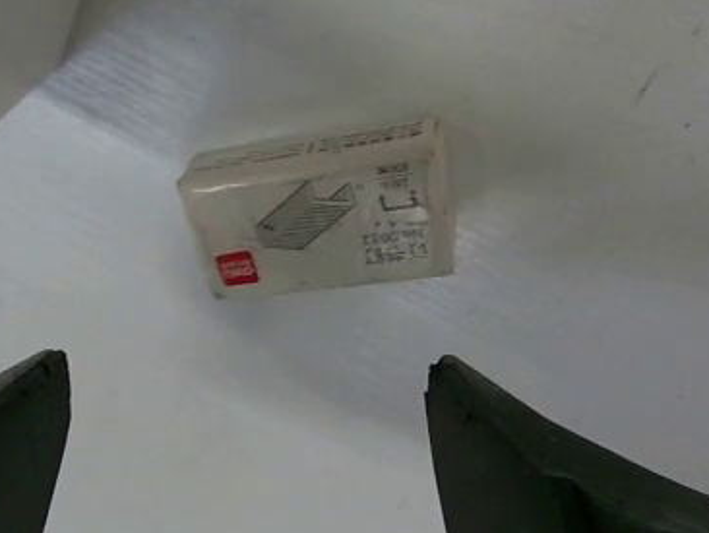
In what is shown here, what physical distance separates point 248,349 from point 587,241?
3.43 inches

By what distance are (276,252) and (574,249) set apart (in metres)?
0.066

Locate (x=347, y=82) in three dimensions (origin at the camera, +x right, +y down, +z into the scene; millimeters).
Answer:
(-2, -37, 156)

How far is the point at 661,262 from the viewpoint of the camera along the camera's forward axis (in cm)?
17.2

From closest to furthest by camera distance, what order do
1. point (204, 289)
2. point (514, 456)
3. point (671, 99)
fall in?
point (514, 456)
point (671, 99)
point (204, 289)

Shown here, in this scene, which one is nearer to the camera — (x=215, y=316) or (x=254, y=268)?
(x=254, y=268)

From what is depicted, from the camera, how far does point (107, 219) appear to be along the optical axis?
18.0 cm

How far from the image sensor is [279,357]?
0.651ft

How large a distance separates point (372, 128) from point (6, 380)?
0.087m

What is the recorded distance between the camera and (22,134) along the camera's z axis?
0.556 ft

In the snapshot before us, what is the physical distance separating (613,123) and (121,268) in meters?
0.118

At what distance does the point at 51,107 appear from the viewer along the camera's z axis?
16.5 centimetres

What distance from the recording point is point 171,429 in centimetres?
21.8

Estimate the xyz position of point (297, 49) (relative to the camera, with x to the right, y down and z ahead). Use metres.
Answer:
(-0.012, -0.044, 0.153)

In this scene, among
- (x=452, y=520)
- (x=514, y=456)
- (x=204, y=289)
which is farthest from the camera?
(x=204, y=289)

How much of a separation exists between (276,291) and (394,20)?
0.199 ft

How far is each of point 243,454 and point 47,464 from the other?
9.5 centimetres

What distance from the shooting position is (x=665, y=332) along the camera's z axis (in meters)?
0.182

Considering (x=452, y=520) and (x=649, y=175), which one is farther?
(x=649, y=175)

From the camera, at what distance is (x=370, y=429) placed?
0.209m

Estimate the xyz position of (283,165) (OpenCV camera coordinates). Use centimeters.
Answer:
(-1.5, -2.0, 15.4)

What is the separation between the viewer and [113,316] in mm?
197

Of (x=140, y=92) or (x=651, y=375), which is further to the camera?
(x=651, y=375)
